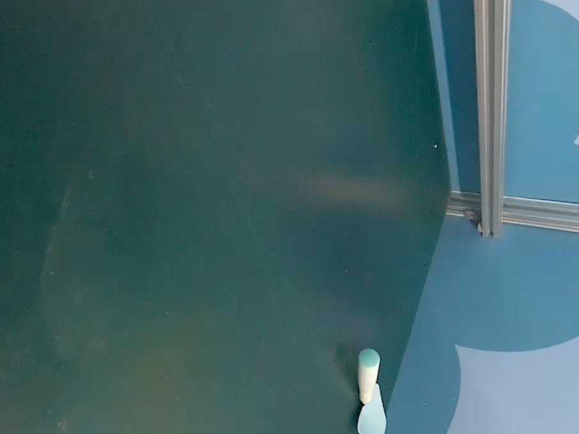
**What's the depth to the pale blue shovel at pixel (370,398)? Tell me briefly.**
547 millimeters, roughly.

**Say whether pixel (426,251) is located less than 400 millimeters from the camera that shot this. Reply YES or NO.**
NO

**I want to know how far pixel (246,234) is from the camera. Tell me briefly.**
About 290 millimeters.

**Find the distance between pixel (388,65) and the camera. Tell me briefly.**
Depth: 463 millimeters.

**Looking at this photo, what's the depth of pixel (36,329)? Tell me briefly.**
173 millimeters or so.

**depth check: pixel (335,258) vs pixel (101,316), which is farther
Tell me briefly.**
Pixel (335,258), I'd say.

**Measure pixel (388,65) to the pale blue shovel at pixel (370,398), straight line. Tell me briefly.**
About 376 millimeters apart.

